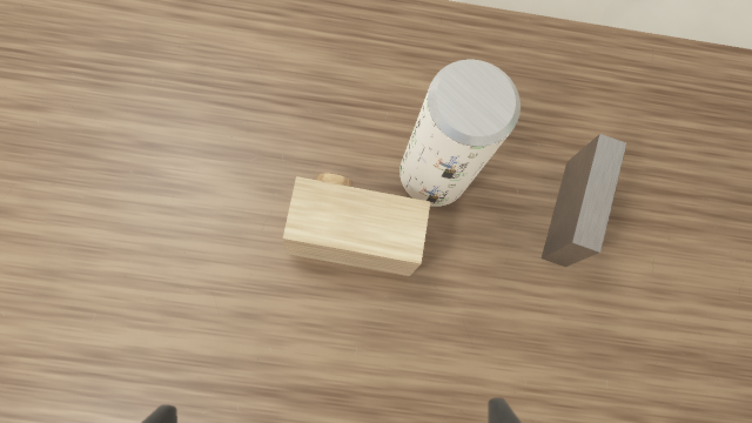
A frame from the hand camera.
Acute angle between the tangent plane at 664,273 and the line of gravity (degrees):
90
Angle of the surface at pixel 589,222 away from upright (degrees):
90
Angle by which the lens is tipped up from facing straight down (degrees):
16
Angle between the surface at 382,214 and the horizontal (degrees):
0
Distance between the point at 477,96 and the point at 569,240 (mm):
131
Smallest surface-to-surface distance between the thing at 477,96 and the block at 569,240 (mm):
71
